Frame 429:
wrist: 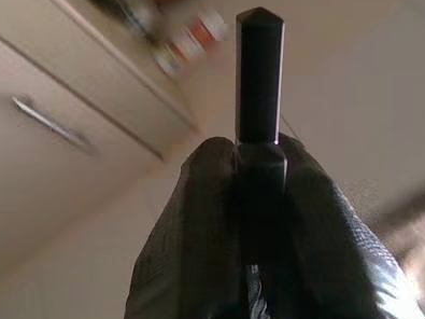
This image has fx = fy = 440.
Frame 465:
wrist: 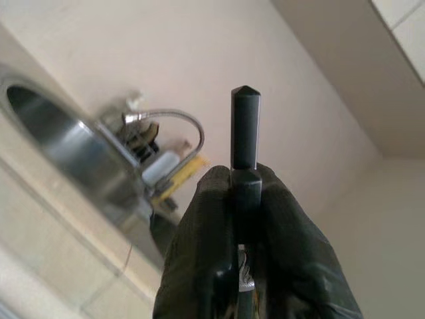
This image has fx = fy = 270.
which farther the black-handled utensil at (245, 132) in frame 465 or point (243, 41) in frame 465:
Point (243, 41) in frame 465
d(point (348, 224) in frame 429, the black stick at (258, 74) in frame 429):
1.2 in
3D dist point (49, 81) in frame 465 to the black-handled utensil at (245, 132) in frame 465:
34.2 in
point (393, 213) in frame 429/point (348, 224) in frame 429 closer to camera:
Point (348, 224) in frame 429
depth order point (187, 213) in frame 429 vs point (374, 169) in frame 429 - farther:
Point (374, 169) in frame 429
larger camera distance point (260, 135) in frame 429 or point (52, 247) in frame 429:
Point (52, 247) in frame 429
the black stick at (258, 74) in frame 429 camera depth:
3.1 in
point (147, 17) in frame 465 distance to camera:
33.5 in
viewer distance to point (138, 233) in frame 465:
18.9 in
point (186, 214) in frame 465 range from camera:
2.7 in
